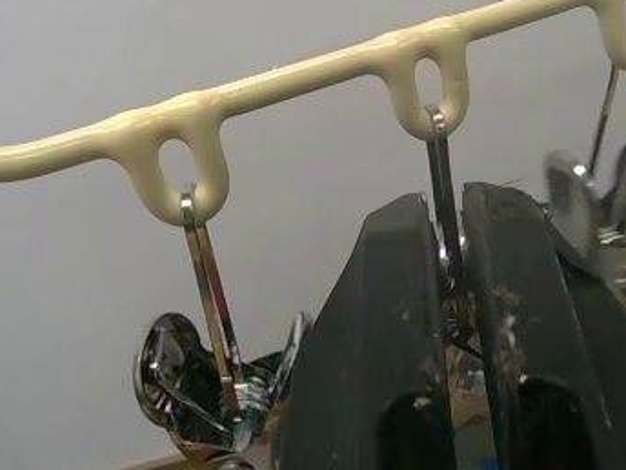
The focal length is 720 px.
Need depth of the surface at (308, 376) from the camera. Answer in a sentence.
The distance from the camera to the surface at (308, 376) is 72 mm.
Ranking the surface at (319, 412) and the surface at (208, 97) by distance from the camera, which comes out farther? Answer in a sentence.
Out of the surface at (319, 412) and the surface at (208, 97), the one further from the camera is the surface at (208, 97).
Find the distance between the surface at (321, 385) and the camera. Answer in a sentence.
The depth at the surface at (321, 385) is 70 mm.
